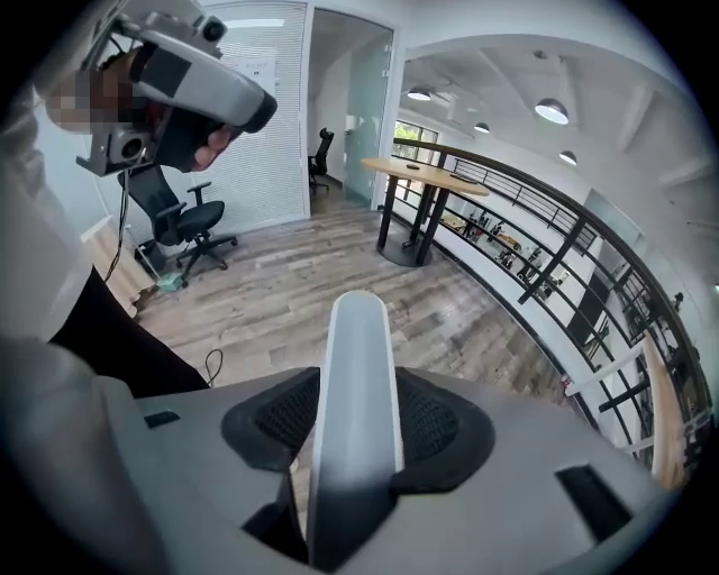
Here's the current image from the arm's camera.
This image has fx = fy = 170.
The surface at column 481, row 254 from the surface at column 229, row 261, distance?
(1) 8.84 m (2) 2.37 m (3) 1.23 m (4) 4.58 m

(2) 2.37 m

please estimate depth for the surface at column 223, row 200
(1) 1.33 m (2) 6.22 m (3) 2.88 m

(1) 1.33 m

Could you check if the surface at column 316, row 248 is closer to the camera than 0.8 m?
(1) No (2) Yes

(1) No

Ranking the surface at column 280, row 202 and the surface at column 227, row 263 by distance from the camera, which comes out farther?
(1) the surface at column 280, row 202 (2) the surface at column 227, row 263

(1) the surface at column 280, row 202

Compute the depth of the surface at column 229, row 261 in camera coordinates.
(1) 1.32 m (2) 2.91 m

(1) 1.32 m

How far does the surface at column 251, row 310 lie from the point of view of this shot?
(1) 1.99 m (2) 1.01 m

(2) 1.01 m

